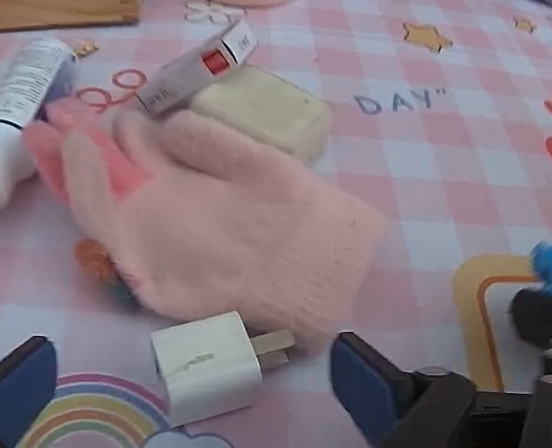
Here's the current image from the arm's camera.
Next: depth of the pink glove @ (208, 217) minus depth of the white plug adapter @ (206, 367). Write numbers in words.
Five centimetres
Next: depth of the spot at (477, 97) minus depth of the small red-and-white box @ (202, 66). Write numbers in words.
Eight centimetres
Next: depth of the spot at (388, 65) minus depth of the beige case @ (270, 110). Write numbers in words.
Nine centimetres
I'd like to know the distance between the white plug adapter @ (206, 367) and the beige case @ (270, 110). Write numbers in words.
Twelve centimetres
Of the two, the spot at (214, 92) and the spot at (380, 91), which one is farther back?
The spot at (380, 91)
